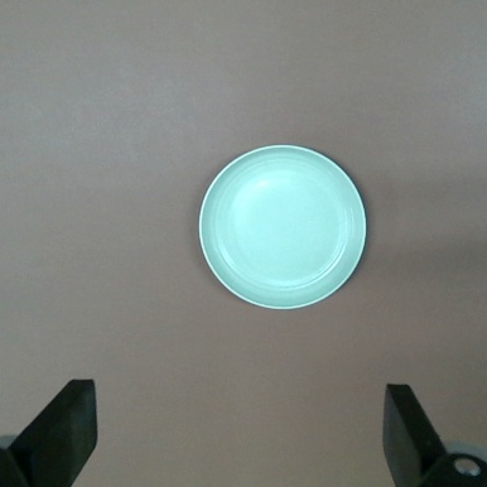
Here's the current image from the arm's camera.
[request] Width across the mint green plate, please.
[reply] ~0.199 m
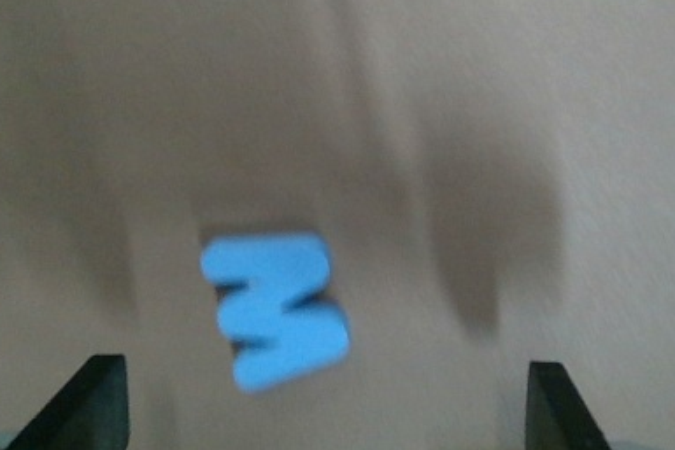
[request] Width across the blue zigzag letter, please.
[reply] ~0.027 m
